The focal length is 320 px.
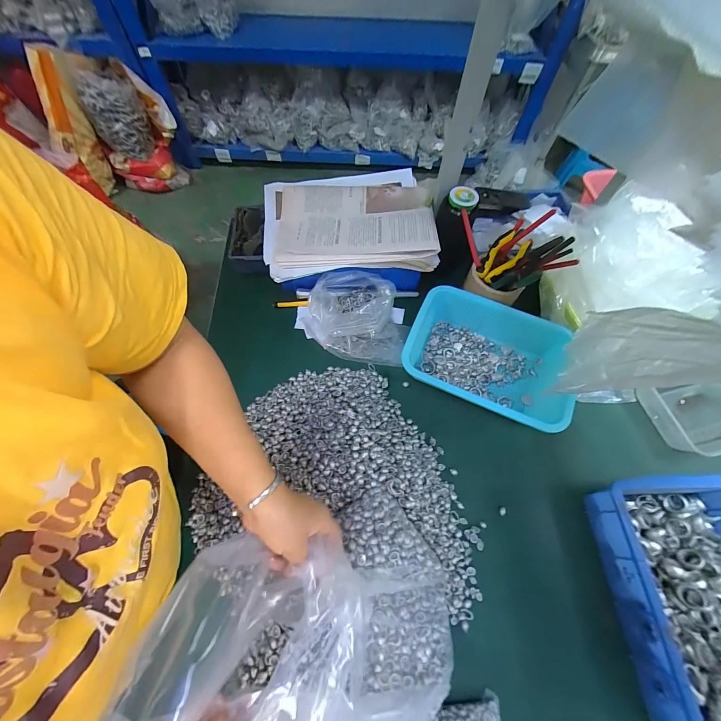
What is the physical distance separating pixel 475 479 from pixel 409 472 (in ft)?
0.39

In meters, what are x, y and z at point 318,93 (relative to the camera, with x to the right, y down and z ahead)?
(-0.243, -1.541, 1.844)

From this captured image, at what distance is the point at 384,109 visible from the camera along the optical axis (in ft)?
5.59

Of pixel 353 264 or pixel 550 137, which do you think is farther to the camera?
pixel 550 137

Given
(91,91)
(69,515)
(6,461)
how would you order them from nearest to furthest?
(6,461) < (69,515) < (91,91)

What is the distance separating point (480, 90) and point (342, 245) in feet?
0.92

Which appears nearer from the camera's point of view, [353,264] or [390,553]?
[390,553]

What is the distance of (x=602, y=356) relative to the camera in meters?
0.22

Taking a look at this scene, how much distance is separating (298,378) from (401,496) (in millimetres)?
256

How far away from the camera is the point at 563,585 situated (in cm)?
44.1

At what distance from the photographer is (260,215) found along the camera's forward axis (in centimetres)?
69.3

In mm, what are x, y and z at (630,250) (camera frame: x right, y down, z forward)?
(422, -172, 499)

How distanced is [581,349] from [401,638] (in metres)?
0.36

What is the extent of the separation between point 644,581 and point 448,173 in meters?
0.65

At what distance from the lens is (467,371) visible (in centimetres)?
57.2

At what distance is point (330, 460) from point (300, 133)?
7.427 ft

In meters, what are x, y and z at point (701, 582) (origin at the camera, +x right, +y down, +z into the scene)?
(0.440, 0.286, 0.412)

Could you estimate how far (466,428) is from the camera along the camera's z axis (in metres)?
0.53

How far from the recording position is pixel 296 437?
48.7 cm

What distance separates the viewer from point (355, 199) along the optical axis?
618 mm

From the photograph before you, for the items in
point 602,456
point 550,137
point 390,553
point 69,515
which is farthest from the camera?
point 550,137

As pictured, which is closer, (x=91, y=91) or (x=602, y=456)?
(x=602, y=456)

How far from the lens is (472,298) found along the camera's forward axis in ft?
1.87
